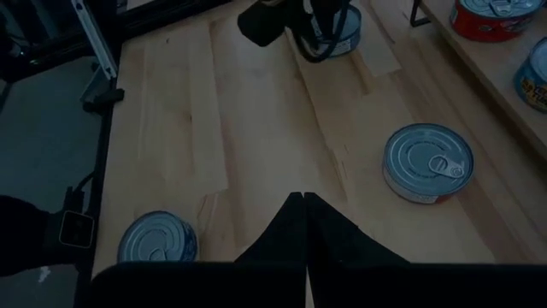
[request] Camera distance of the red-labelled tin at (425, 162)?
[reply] 290mm.
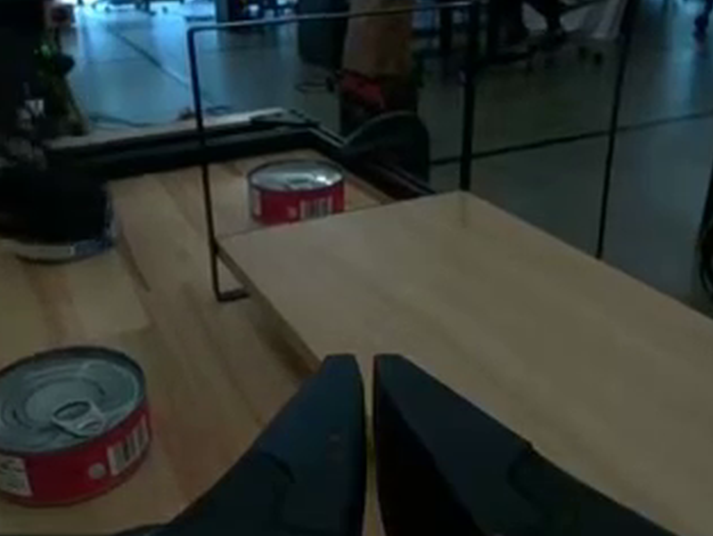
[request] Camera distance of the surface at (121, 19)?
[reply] 3976mm.
